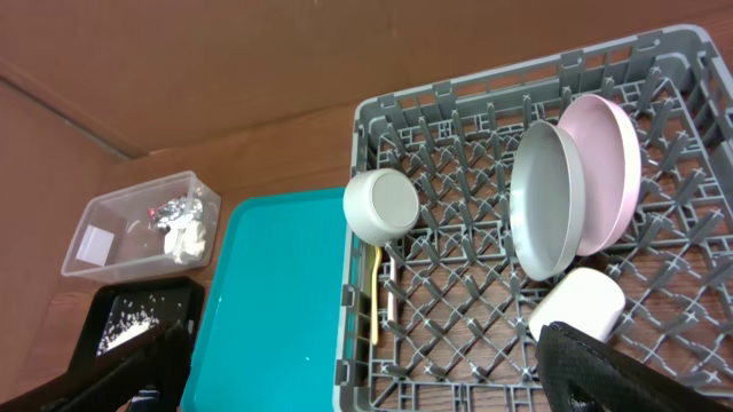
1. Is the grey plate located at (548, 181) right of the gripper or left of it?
Right
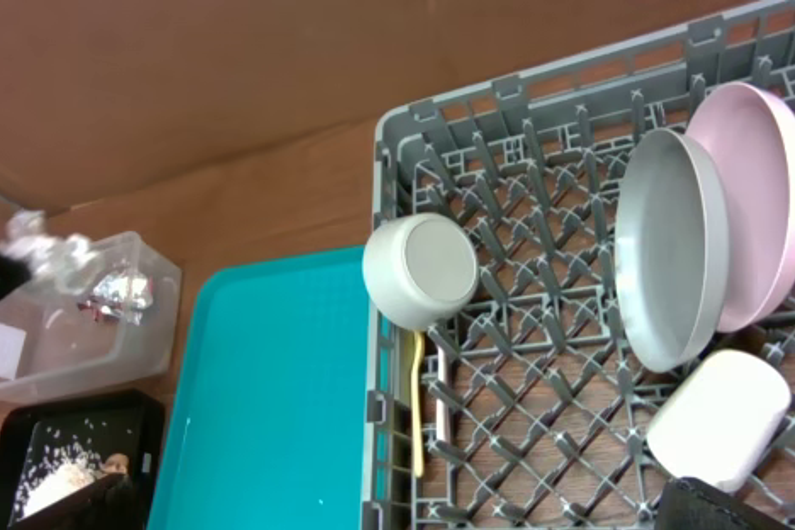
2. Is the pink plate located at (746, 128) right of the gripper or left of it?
Right
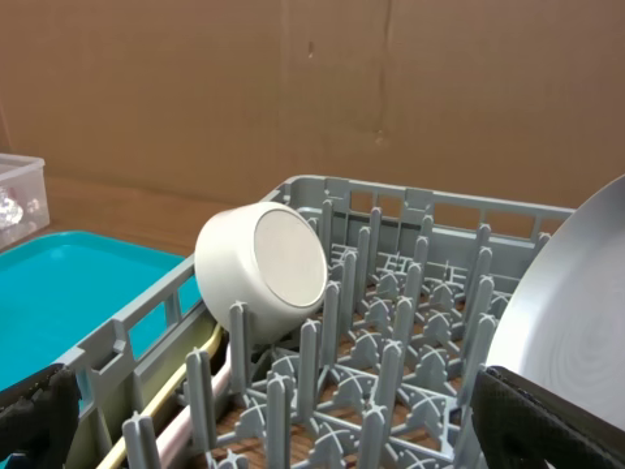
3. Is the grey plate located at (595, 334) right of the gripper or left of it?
Right
